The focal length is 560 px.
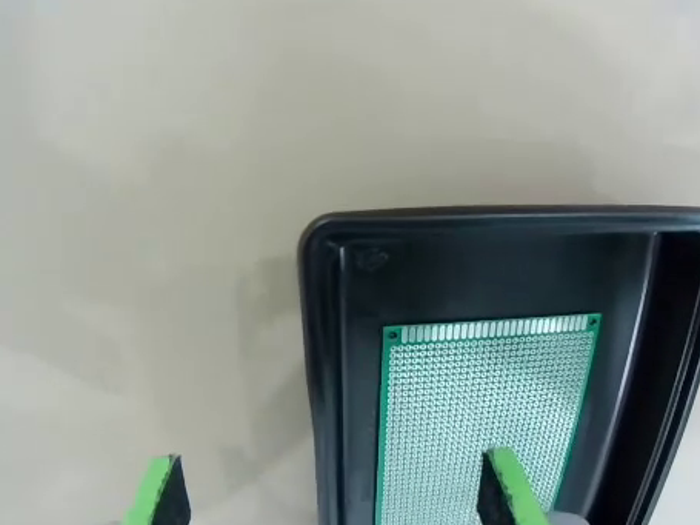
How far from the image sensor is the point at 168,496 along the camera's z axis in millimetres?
122

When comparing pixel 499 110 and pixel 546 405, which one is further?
pixel 546 405

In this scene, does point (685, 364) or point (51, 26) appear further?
point (685, 364)

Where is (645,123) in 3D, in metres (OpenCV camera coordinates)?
(0.100, -0.048, 0.167)

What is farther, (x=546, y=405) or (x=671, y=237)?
(x=546, y=405)

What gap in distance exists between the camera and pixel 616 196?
17.4 cm

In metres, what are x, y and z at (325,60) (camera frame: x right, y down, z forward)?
(-0.007, -0.057, 0.149)

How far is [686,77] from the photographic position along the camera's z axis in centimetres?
16.3

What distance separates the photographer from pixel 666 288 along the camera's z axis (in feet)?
0.576

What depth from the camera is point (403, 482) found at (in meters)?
0.202

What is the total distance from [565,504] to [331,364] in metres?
0.149

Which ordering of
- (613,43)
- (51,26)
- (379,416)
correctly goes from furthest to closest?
(379,416), (613,43), (51,26)

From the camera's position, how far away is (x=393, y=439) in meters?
0.194

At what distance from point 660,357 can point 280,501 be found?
6.08 inches

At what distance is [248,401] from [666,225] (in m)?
0.147

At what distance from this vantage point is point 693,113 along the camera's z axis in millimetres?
167

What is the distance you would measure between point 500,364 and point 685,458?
0.132 m

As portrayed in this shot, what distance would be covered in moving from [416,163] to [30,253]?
124mm

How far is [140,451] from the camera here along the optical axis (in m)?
0.185

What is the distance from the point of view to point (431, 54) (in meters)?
0.152

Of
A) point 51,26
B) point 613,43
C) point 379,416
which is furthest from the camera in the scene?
point 379,416

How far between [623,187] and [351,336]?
106 mm

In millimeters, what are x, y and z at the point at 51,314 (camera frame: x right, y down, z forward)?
(-98, 16, 163)
